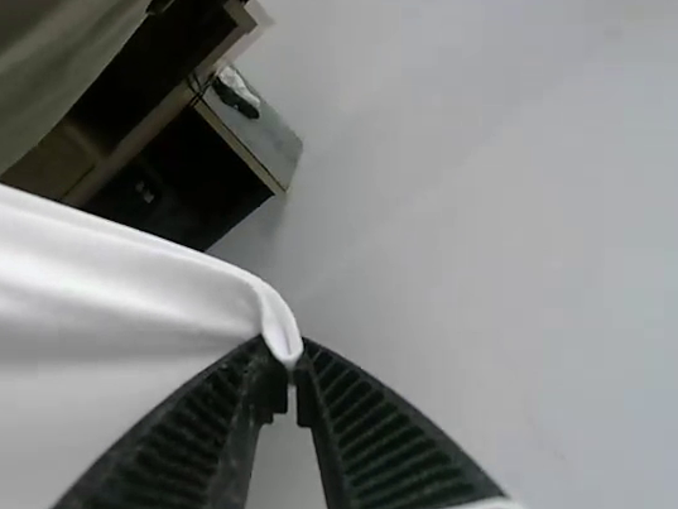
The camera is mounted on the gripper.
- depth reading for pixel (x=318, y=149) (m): 1.48
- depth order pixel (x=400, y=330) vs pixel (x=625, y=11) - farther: pixel (x=625, y=11)
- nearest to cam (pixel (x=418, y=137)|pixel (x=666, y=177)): pixel (x=666, y=177)
